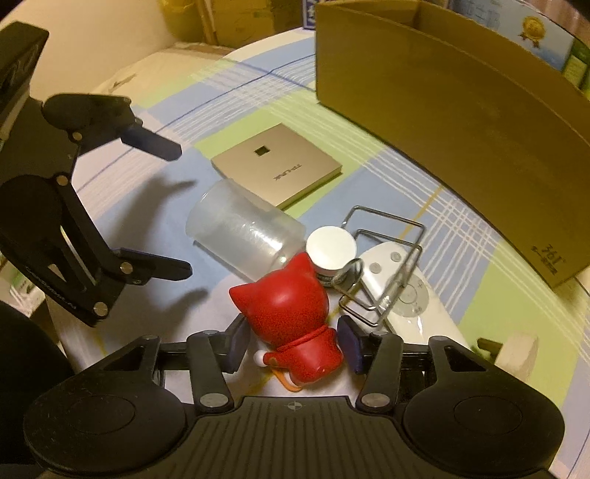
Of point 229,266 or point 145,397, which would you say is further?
point 229,266

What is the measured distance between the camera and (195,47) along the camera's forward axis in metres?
1.061

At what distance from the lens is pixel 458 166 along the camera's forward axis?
20.1cm

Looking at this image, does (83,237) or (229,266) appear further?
(229,266)

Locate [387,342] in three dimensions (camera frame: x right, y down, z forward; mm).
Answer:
(31, 30, 87)

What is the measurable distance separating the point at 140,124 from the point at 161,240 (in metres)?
0.097

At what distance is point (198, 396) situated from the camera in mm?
58

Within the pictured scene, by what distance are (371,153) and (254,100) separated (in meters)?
0.167

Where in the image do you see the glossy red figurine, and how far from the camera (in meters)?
(291, 313), 0.119 meters

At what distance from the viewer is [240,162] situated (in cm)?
23.6

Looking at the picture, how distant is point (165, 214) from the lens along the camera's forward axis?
22.0cm

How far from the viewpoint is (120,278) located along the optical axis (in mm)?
116

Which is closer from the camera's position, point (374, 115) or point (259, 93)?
point (374, 115)

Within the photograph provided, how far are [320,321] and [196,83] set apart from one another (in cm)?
39.6

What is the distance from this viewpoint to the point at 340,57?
0.710ft

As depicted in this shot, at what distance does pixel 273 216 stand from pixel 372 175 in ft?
0.361

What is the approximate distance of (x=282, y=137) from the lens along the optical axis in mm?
251

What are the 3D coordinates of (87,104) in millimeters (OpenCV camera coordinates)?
(-145, -106, 129)
